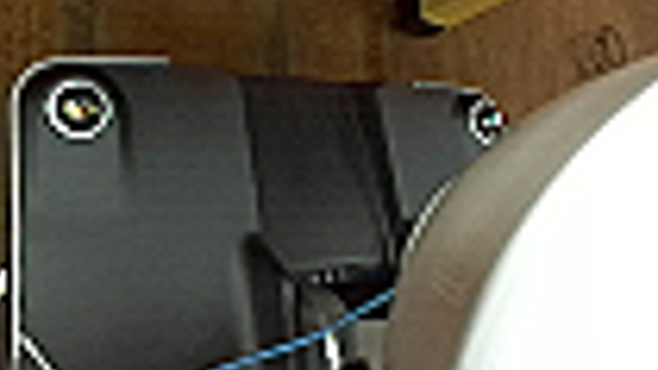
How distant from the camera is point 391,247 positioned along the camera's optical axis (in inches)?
27.37

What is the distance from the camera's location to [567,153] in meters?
0.111

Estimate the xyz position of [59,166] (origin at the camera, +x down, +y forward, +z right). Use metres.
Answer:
(-0.017, 0.490, -0.237)

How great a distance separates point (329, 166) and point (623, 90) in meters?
0.578

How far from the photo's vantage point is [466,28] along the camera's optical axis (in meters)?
1.254

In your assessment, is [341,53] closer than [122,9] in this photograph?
No

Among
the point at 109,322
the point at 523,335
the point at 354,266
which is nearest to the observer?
the point at 523,335

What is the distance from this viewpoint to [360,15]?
108.2cm

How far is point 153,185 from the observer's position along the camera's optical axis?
531 millimetres

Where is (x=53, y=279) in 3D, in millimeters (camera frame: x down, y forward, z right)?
(78, 471, -231)

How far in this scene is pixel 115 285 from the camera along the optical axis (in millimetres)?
494

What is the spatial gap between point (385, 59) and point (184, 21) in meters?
0.413

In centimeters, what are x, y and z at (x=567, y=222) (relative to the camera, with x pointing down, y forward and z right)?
(0.7, 11.6, 4.7)

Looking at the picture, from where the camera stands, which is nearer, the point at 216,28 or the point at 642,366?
the point at 642,366

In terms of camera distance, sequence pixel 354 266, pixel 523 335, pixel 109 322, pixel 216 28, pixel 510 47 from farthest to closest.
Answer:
pixel 510 47 → pixel 216 28 → pixel 354 266 → pixel 109 322 → pixel 523 335

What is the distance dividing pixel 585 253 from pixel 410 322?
1.56 inches

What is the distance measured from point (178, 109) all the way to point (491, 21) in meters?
0.962

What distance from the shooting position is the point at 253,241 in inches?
22.39

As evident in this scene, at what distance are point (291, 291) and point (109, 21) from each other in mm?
515

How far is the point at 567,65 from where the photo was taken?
1460 millimetres

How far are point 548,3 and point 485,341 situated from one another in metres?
1.518

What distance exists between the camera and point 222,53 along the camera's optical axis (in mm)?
905

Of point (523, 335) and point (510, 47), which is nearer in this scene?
point (523, 335)
